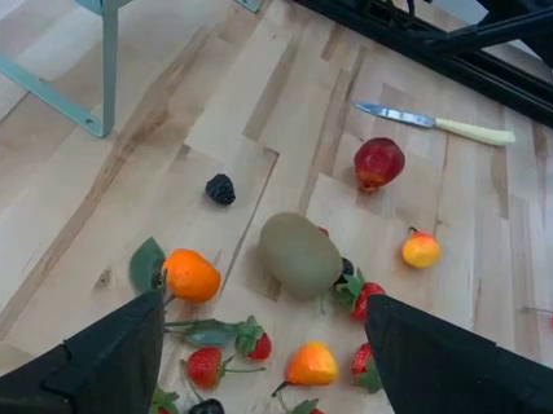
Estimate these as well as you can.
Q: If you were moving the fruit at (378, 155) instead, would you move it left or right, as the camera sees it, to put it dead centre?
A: left
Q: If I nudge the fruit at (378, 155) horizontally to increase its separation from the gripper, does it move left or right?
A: right
